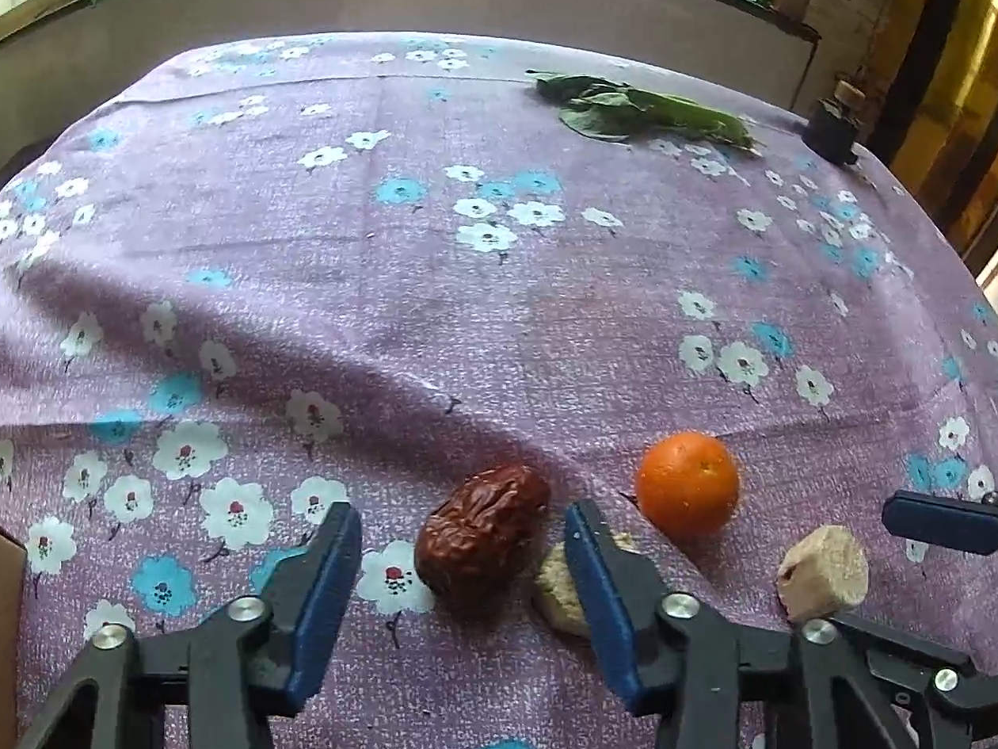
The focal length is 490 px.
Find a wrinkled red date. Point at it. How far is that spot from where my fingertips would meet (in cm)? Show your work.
Where the fingertips would meet: pixel (462, 512), depth: about 13.1 cm
Wrinkled red date: pixel (474, 543), depth: about 11.6 cm
Forward = object depth - fingertip depth = 11.6 - 13.1 = -1.5 cm
Right of the fingertips: about 0.3 cm
Down from the fingertips: about 0.4 cm
Total distance = sqrt(forward^2 + right^2 + down^2) = sqrt((-1.5)^2 + 0.3^2 + 0.4^2) = 1.6 cm
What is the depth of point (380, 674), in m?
0.115
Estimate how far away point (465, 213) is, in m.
0.230
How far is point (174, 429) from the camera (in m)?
0.147
